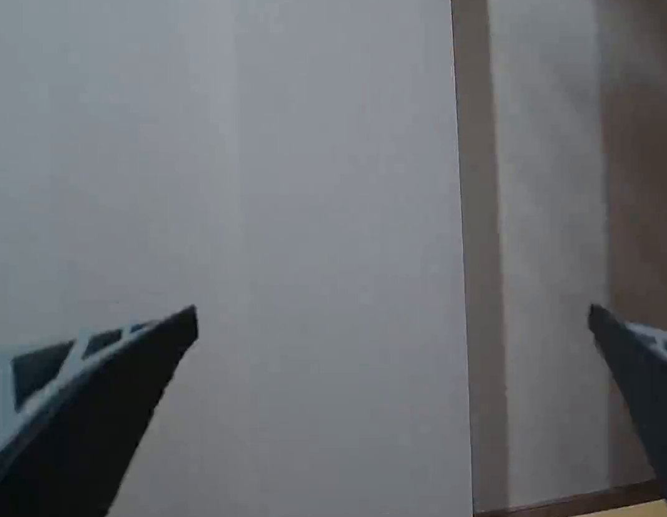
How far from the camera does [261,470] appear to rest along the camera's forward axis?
1.45m

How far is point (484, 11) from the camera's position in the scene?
150.9cm

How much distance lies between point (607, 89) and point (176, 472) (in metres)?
1.53

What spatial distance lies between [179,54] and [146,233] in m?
0.45

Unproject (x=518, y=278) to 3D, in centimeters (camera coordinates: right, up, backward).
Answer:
(49.3, -6.8, -162.7)

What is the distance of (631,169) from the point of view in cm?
160.9

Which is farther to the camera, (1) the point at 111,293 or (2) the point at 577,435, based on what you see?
(2) the point at 577,435

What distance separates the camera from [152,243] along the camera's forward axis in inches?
60.63

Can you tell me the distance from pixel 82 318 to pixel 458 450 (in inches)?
38.07

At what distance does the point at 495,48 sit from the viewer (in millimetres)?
1526

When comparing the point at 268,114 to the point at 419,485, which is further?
the point at 419,485

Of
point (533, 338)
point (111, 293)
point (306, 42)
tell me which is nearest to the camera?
point (306, 42)

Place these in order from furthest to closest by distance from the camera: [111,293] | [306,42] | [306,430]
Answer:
[111,293], [306,430], [306,42]

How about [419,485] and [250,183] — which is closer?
[250,183]

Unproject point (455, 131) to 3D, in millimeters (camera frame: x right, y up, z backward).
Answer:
(277, 281, -1360)

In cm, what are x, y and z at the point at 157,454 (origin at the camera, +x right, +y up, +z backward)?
(-45.0, -50.5, -162.5)

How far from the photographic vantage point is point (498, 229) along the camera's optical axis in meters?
1.60

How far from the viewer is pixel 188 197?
1528 millimetres

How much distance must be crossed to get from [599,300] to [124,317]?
1.26m

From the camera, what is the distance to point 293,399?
4.691 feet

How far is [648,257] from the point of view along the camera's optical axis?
5.417 ft

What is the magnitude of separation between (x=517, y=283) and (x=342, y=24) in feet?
2.72

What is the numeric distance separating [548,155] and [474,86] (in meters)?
0.28
